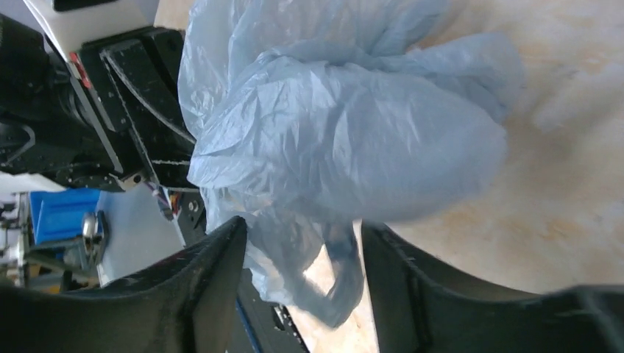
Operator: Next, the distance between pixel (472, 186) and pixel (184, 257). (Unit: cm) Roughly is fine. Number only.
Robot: 10
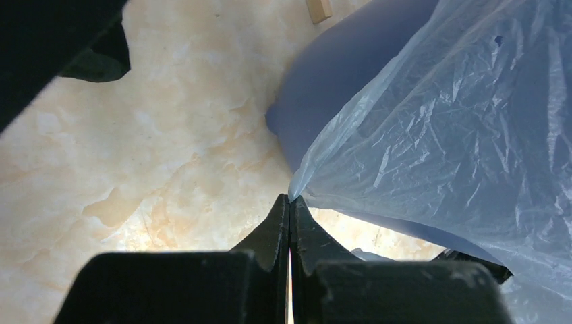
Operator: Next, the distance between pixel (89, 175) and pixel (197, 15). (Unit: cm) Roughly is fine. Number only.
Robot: 17
